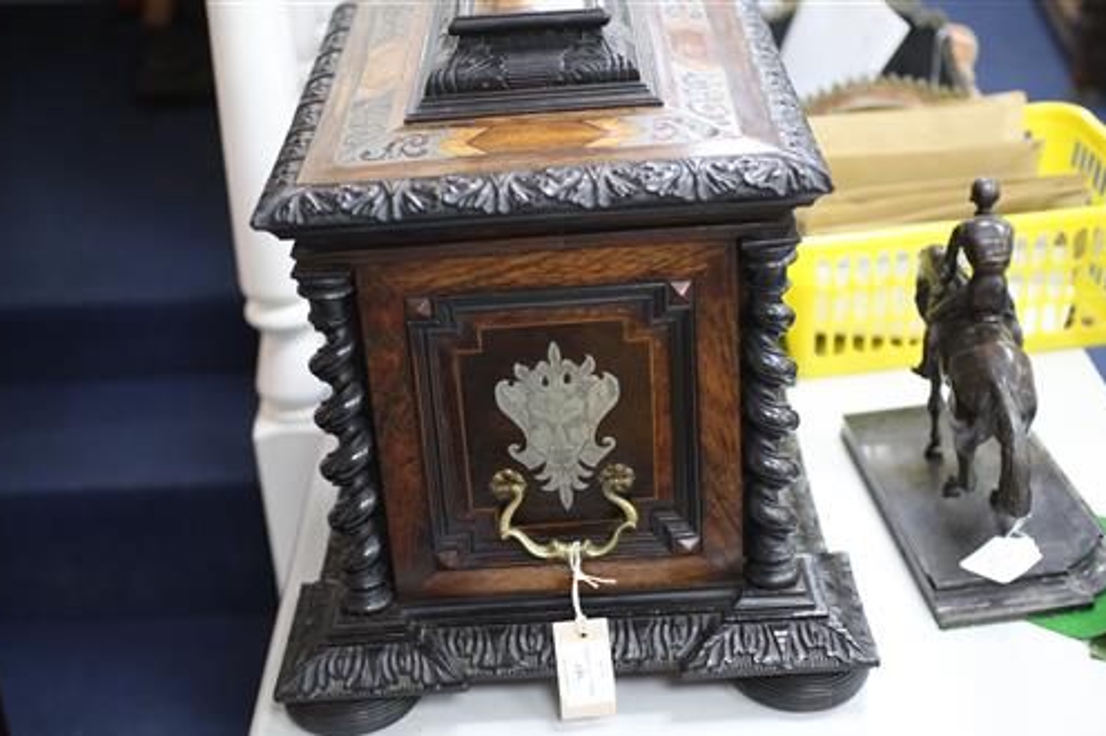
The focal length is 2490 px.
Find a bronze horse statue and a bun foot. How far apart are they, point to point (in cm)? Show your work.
Bronze horse statue: at (977, 353), depth ≈ 141.8 cm
Bun foot: at (351, 714), depth ≈ 139.2 cm
Difference in the image plane ≈ 40.8 cm
Depth difference = 141.8 - 139.2 = 2.6 cm
Distance = sqrt(difference in the image plane^2 + depth difference^2) = sqrt(40.8^2 + 2.6^2) = 40.9 cm
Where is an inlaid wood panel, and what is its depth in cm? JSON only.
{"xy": [554, 326], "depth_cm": 131.2}
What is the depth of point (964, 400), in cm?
143.0
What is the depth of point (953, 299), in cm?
144.4
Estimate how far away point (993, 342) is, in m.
1.42
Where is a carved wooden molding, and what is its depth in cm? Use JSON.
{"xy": [627, 634], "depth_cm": 138.5}
